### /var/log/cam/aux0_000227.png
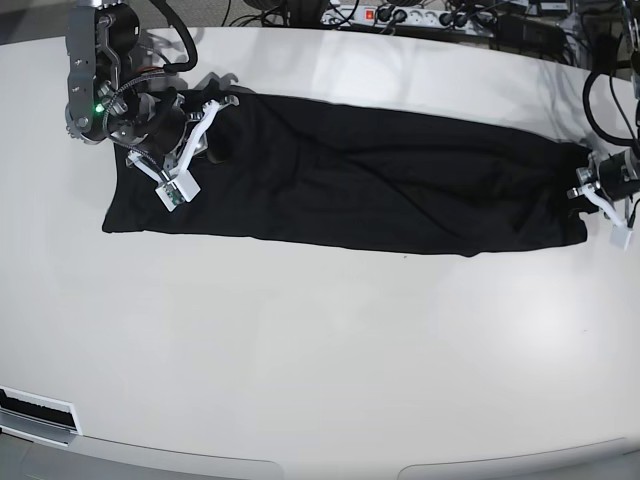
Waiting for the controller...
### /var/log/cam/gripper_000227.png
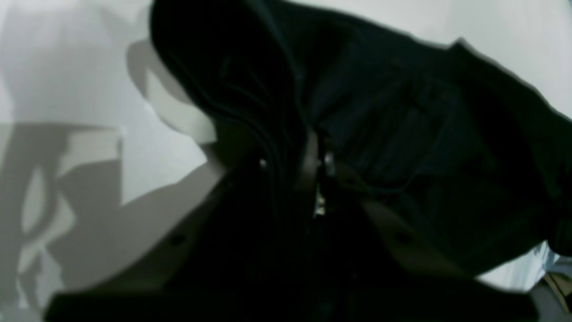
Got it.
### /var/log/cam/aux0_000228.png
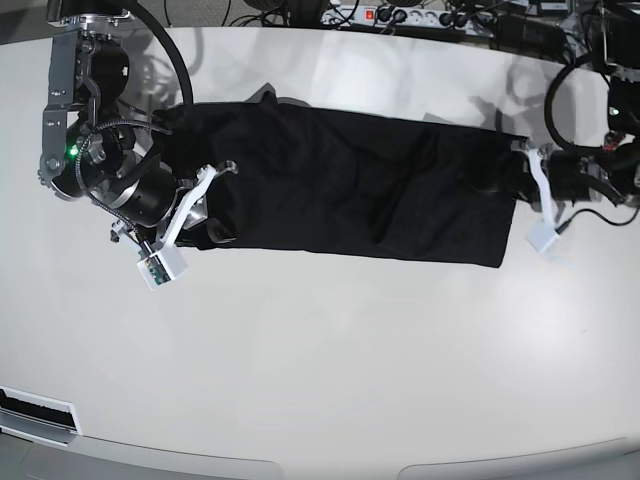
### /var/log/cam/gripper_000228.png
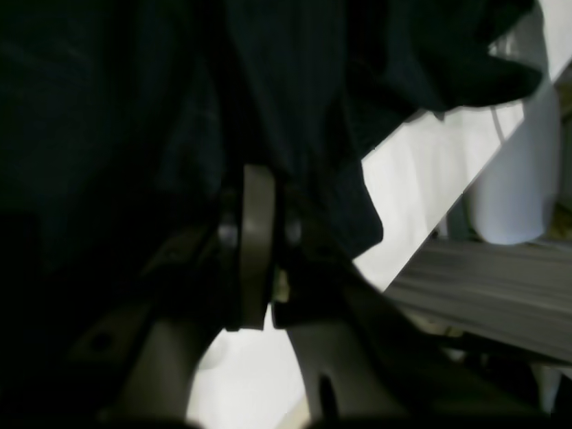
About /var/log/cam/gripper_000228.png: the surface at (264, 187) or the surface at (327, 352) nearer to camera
surface at (327, 352)
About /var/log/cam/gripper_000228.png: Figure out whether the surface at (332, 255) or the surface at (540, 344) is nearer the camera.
surface at (332, 255)
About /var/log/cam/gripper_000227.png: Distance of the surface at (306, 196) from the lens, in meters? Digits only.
0.098
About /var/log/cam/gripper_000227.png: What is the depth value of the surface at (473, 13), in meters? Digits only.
0.195
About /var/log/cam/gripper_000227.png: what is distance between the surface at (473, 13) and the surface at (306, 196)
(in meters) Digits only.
0.220
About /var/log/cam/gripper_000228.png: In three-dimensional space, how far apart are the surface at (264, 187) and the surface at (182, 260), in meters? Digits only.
0.032
